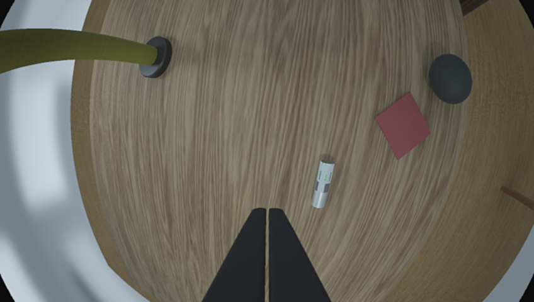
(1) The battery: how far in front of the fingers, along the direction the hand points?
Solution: The battery is 14.8 cm ahead.
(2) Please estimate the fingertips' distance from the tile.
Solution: Around 24.8 cm, I'd say.
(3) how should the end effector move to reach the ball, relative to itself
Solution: It's 23.2 cm right, 9.2 cm up and 9.3 cm forward.
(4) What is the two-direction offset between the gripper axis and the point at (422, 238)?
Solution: 30.3 cm right and 19.0 cm down should do it.
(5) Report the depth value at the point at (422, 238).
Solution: Roughly 23.6 cm.
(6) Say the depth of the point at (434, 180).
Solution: The point at (434, 180) sits about 21.6 cm away.
